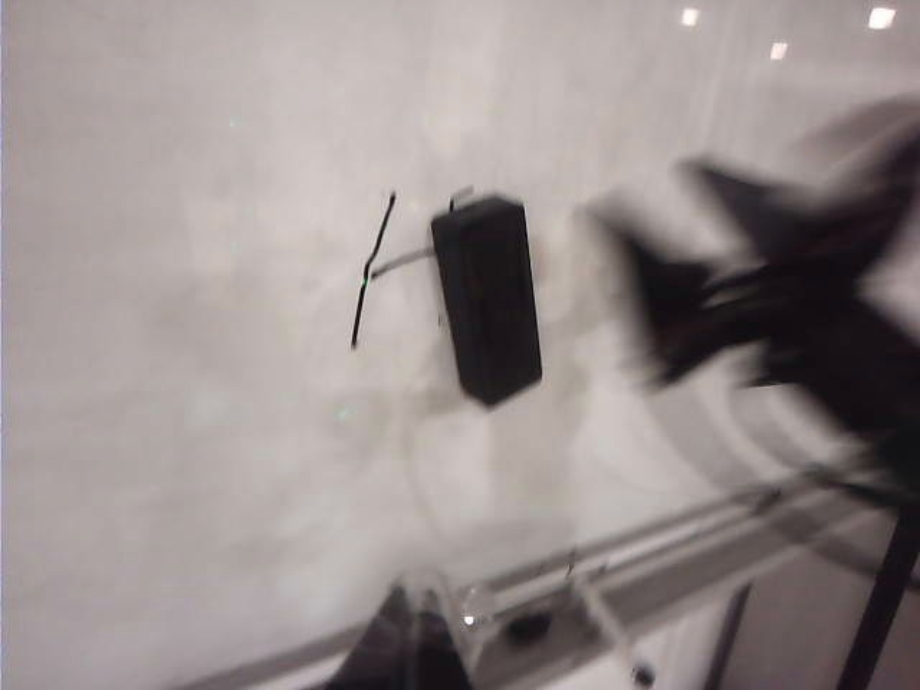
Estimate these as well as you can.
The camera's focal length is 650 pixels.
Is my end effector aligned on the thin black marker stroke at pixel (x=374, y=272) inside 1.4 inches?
No.

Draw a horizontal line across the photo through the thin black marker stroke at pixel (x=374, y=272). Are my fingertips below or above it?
Below.

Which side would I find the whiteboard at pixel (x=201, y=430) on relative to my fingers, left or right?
Left.

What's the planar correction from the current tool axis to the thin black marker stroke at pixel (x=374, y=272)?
Left by 48 millimeters, down by 60 millimeters.

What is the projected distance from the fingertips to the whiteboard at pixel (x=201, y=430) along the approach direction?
About 207 millimeters.

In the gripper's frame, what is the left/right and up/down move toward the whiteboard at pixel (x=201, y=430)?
Left by 131 millimeters, down by 121 millimeters.

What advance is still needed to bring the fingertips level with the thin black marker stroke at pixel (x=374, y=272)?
About 271 millimeters.

